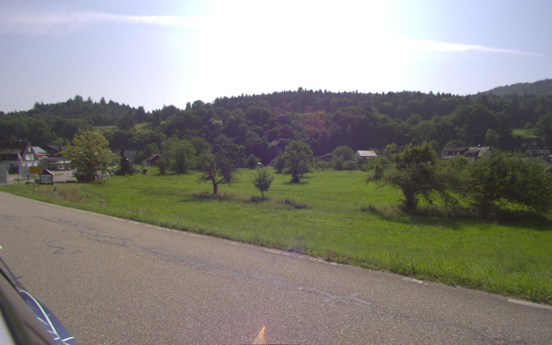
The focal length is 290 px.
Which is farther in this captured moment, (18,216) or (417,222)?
(417,222)

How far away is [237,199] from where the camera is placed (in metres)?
42.0

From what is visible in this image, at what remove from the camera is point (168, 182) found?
70.1 meters

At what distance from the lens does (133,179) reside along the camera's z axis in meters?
77.5

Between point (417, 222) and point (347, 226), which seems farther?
point (417, 222)

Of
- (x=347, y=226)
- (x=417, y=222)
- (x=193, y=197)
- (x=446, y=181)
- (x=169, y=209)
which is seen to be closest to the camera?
(x=347, y=226)

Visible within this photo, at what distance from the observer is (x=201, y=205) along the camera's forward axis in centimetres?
3710

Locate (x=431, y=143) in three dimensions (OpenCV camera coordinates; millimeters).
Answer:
(16989, -2900, 30467)

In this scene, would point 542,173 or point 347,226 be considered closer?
point 347,226

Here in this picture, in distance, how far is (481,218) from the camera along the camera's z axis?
30.1 metres

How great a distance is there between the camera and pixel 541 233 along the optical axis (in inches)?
951

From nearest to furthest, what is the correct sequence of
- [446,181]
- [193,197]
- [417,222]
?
1. [417,222]
2. [446,181]
3. [193,197]

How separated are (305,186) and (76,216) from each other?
53.6 metres

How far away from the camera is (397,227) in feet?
85.4

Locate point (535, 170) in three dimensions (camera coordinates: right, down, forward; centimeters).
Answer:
(2686, -6, 2920)

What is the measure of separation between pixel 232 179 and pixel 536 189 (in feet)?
117

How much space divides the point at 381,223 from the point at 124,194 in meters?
40.9

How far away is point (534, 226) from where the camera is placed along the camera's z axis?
88.4 feet

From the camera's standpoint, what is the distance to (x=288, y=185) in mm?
66347

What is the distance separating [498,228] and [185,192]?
142ft

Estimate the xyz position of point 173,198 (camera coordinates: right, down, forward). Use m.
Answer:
(-15.39, 4.05, 44.93)

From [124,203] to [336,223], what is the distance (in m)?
27.9

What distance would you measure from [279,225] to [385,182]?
13.3 metres
